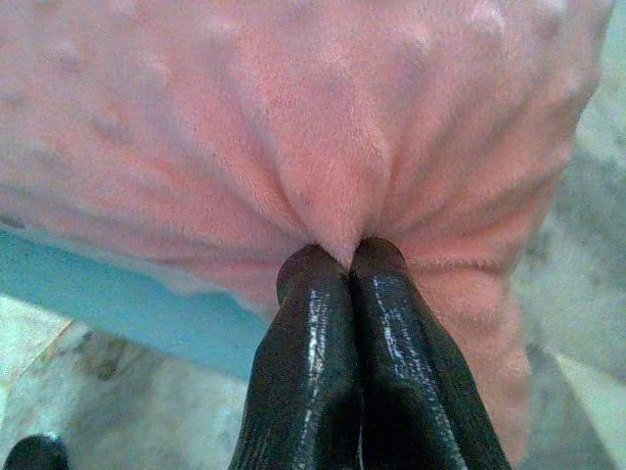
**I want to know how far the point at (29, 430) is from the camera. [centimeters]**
50 centimeters

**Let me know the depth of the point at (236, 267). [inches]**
4 inches

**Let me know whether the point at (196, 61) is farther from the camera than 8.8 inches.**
no

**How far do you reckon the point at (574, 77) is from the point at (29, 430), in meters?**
0.65 meters

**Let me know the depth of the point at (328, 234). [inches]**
3 inches

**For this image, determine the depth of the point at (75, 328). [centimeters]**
53 centimeters

